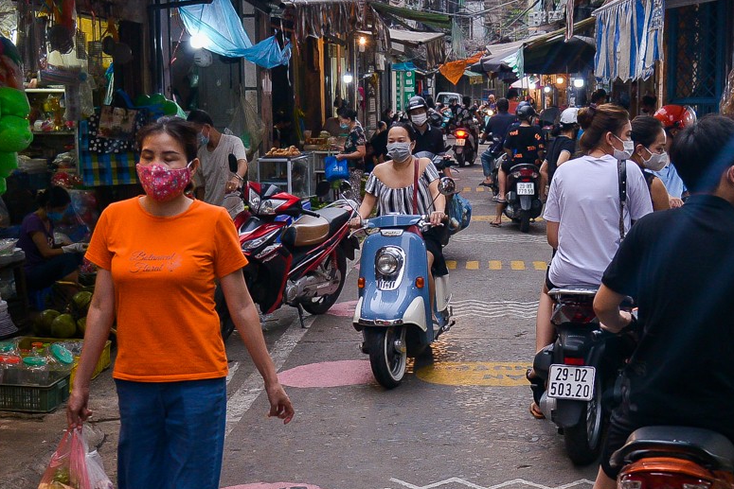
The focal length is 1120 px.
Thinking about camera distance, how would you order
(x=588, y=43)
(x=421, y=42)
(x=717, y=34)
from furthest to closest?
(x=421, y=42)
(x=588, y=43)
(x=717, y=34)

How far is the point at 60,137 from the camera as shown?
39.6ft

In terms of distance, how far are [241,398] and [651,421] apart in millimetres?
4911

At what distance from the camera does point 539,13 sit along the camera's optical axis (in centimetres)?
6133

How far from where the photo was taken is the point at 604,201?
22.7 feet

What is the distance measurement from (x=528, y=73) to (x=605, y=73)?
38.2 feet

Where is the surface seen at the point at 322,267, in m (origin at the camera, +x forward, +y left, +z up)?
(11.45, 0.44, -0.24)

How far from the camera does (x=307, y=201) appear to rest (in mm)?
15966

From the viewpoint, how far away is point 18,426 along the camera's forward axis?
7.80m

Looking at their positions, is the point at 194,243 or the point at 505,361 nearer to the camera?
the point at 194,243

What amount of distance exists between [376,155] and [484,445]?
188 inches

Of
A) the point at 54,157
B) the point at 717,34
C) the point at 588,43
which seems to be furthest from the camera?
the point at 588,43

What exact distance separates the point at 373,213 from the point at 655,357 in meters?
5.78

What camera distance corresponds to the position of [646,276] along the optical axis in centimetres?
414

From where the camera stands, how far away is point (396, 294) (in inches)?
342

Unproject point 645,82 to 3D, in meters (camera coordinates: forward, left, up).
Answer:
(22.73, -5.58, 3.20)

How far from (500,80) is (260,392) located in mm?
58086

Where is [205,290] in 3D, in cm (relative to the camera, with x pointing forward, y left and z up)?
(465, 66, -20)

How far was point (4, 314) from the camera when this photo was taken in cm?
887

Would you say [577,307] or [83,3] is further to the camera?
[83,3]

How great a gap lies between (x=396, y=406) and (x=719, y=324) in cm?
450

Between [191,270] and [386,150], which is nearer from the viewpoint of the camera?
[191,270]

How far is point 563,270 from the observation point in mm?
6975
